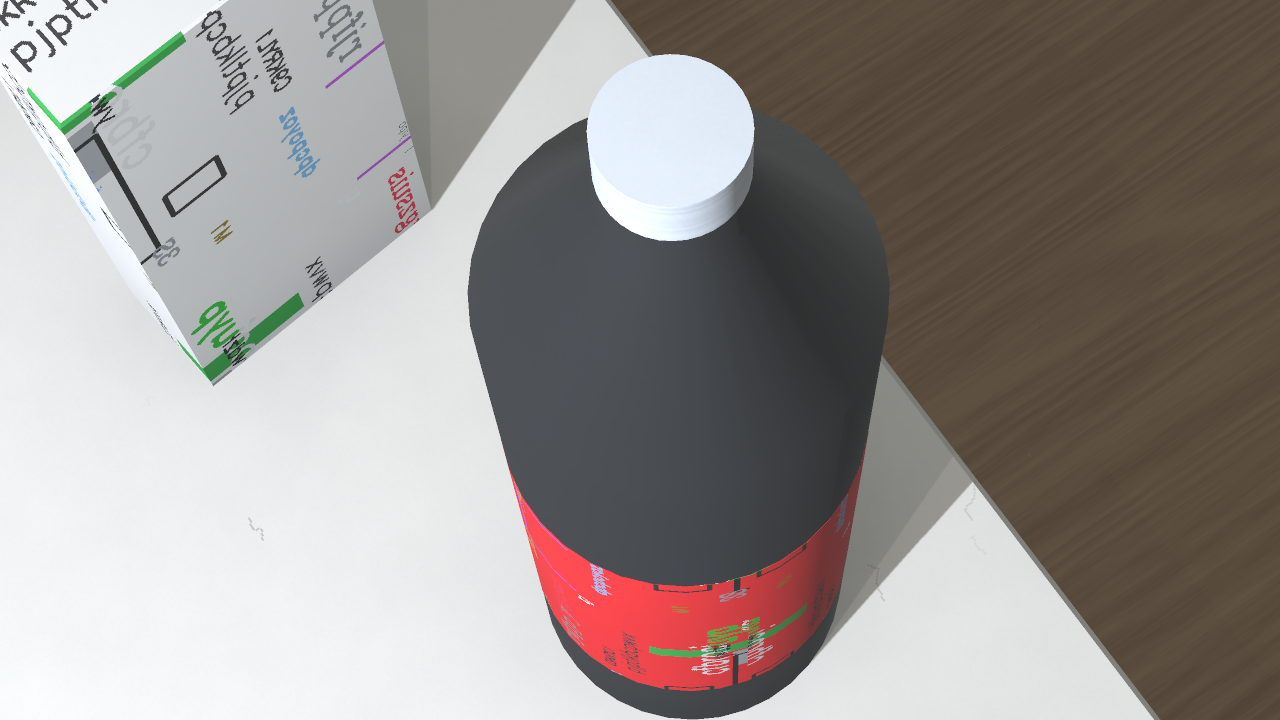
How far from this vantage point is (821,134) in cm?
155.4

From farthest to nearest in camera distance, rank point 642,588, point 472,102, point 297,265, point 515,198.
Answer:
point 472,102 > point 297,265 > point 642,588 > point 515,198

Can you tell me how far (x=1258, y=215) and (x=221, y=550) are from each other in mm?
938

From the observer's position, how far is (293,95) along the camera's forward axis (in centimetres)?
65.9

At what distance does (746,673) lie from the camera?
2.229 feet

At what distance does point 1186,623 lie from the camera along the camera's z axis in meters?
1.44

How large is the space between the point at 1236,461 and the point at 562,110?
79.2 centimetres

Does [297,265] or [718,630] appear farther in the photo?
[297,265]

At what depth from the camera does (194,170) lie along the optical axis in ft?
2.14

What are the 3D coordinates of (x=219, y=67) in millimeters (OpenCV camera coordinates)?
(-104, -72, 620)

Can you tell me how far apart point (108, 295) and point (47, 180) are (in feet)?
0.15

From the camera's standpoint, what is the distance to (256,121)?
2.149ft

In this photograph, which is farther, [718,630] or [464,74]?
[464,74]

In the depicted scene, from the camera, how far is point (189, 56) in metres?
0.60

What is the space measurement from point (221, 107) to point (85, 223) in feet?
0.54

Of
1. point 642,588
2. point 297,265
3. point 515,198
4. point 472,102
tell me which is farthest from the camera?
point 472,102

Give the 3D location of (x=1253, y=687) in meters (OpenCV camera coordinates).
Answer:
(0.350, 0.187, 1.430)

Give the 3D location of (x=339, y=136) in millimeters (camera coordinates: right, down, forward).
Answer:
(-84, -62, 696)

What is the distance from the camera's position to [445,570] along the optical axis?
0.74 m

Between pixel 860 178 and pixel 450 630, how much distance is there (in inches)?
33.49

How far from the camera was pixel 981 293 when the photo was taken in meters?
1.51

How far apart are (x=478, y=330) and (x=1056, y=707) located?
279 mm

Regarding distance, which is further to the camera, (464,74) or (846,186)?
(464,74)
